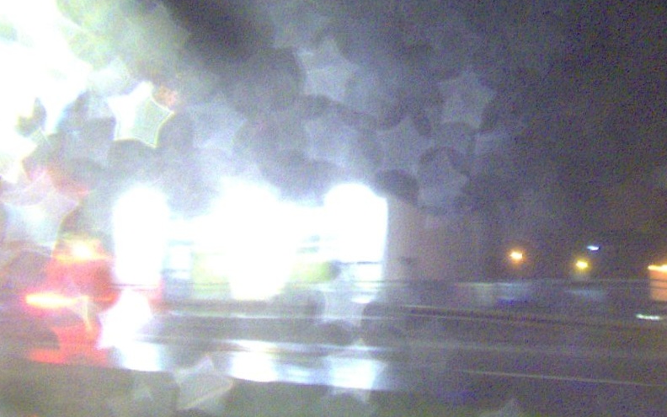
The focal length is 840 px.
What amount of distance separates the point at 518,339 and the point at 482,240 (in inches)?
1186

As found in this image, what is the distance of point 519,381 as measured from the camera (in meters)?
11.7

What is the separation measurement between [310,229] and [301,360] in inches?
965

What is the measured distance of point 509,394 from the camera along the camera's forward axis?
400 inches

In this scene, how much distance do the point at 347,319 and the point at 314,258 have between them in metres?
16.3

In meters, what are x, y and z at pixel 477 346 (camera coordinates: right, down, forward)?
(2.89, 2.68, 16.44)

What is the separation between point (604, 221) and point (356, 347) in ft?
43.2

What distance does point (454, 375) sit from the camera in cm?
1256

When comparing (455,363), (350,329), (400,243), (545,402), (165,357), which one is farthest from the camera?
(400,243)

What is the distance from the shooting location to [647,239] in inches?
1028

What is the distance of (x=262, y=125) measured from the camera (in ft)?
72.1

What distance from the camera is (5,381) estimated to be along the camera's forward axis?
12131 mm

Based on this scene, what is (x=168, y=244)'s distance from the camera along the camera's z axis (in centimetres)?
4299

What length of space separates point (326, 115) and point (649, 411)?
41.3 ft

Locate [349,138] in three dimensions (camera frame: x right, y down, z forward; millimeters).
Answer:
(399, -1547, 19502)

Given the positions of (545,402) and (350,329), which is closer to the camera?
(545,402)

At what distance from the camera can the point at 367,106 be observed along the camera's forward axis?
67.2 feet

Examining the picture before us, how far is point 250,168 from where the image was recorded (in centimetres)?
2098

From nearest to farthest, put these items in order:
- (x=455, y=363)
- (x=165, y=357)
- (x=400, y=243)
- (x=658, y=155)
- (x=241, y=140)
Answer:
1. (x=455, y=363)
2. (x=165, y=357)
3. (x=241, y=140)
4. (x=658, y=155)
5. (x=400, y=243)

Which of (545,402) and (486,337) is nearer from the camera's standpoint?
(545,402)

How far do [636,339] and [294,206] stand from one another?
1040 inches

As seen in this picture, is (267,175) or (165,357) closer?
(165,357)

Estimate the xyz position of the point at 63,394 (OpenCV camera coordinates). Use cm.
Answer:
(-329, 222, 1040)
